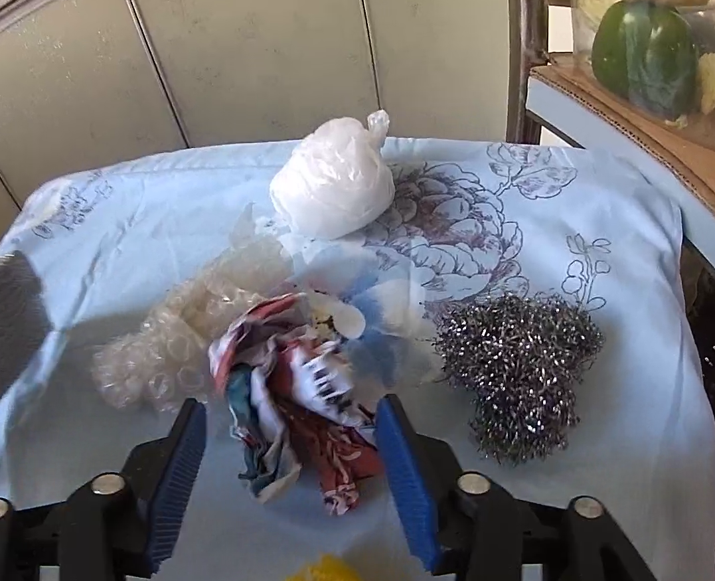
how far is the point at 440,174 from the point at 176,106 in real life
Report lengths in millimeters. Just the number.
623
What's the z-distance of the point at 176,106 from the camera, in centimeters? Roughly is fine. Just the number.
65
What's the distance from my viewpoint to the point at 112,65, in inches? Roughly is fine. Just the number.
21
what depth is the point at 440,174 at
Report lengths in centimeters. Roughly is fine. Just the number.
23
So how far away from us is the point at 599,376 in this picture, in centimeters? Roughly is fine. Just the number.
15
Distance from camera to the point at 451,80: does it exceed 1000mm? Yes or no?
No
